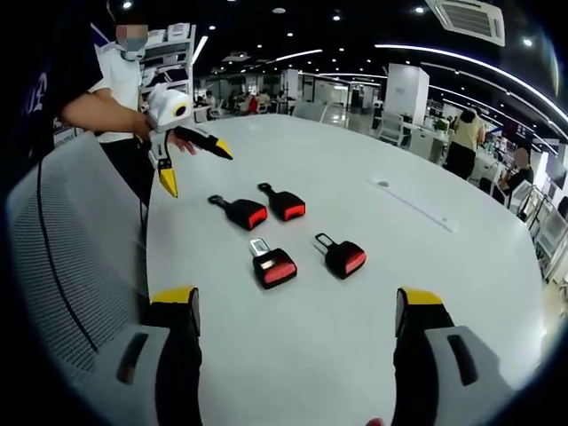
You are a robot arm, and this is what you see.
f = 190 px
[request] Could you work out the distance between the surface at (326, 74) and the surface at (356, 303)?
(A) 693.4cm
(B) 1506.6cm
[reply] A
[request] Could you work out the distance between the surface at (328, 333) and the surface at (286, 293)?
(A) 11.0cm
(B) 7.8cm
[reply] B
[request] Could you work out the distance between the surface at (190, 242) and the surface at (369, 329)?
(A) 63.4cm
(B) 15.5cm
(C) 31.3cm
(D) 128.3cm
[reply] C
[request] does the camera sit more than 11cm from the surface at (369, 329)
(A) Yes
(B) No
[reply] A
